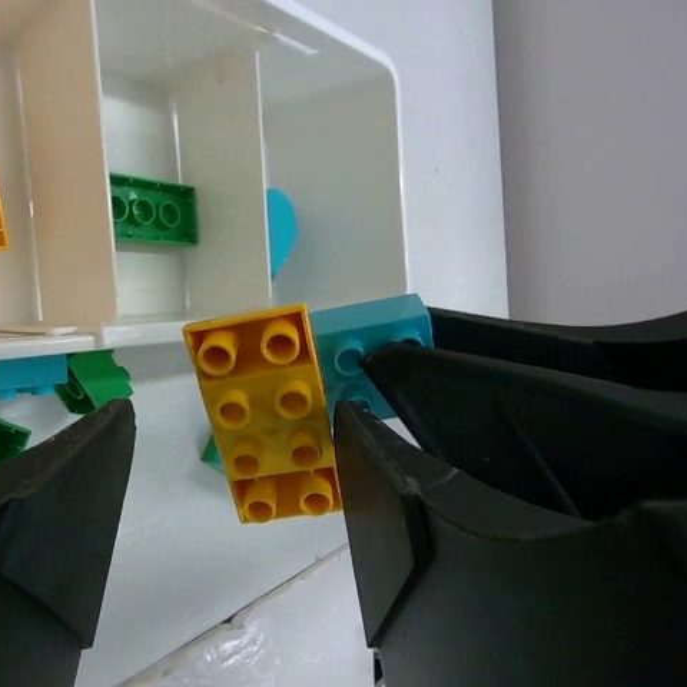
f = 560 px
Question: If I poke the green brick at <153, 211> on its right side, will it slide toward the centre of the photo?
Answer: no

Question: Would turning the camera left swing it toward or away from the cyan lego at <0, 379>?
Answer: toward

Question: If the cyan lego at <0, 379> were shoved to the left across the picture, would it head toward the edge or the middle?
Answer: the edge

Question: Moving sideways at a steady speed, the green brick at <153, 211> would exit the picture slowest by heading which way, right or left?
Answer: right

